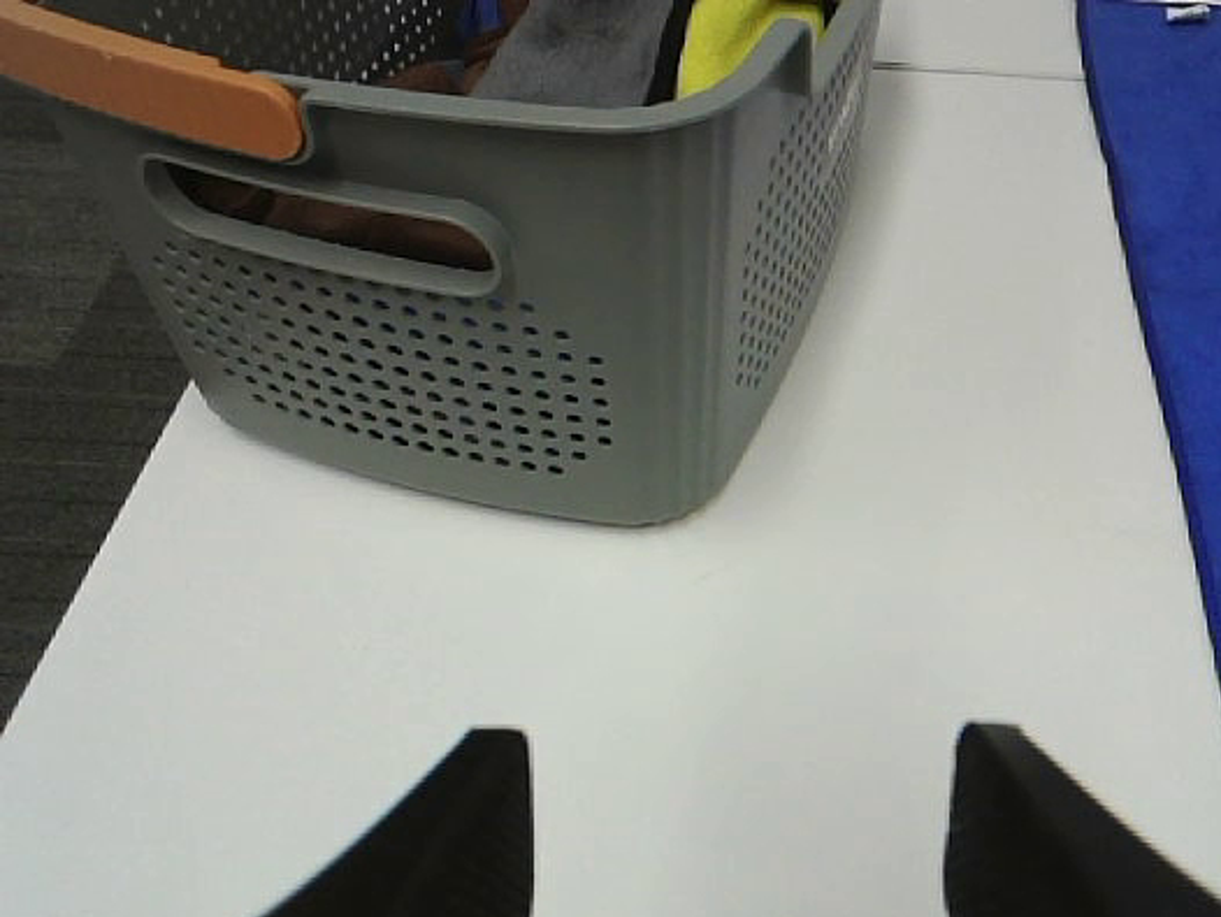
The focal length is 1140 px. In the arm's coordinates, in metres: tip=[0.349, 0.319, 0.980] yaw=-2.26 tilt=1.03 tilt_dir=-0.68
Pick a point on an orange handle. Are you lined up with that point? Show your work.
Orange handle: pixel (172, 91)
Going straight down, the gripper lands: below the picture
Gap right in the picture: about -0.160 m
Gap up in the picture: about 0.245 m
Picture right, in the arm's axes = (cos(yaw), sin(yaw)) = (cos(-2.26), sin(-2.26)) = (-0.636, -0.772)
Picture up, in the arm's axes = (-sin(yaw), cos(yaw)) = (0.772, -0.636)
Move = gap right * picture right + gap up * picture up = -0.160 * (-0.636, -0.772) + 0.245 * (0.772, -0.636) = (0.291, -0.032) m
Target = tip + move = (0.349, 0.319) + (0.291, -0.032) = (0.640, 0.287) m
Distance to move = sqrt(0.291^2 + (-0.032)^2) = 0.293 m
Lined up (within 0.02 m)? 0.293 >= 0.02, so no
